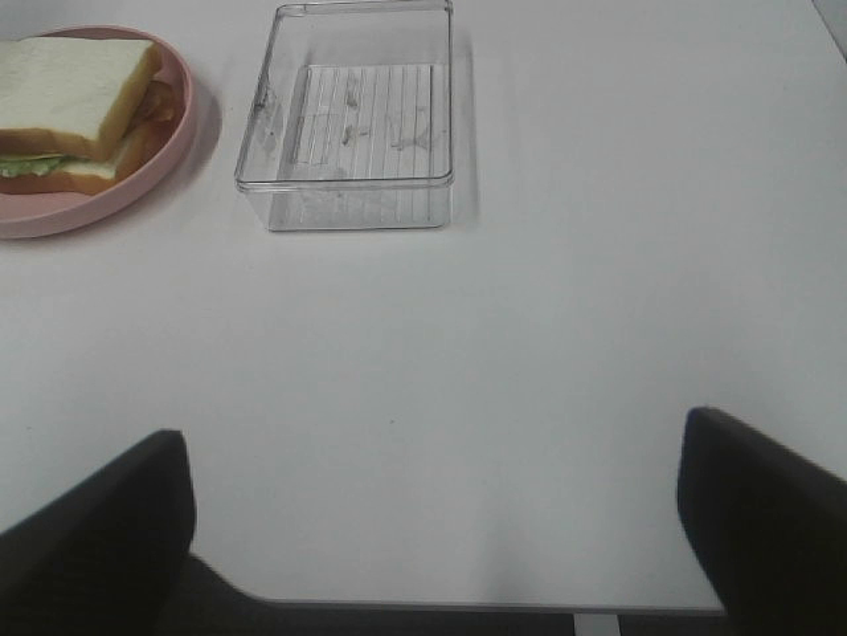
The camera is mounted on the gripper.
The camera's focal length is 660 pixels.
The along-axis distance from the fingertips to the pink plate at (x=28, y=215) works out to 339 millimeters.
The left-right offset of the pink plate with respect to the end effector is 256 millimeters to the left.
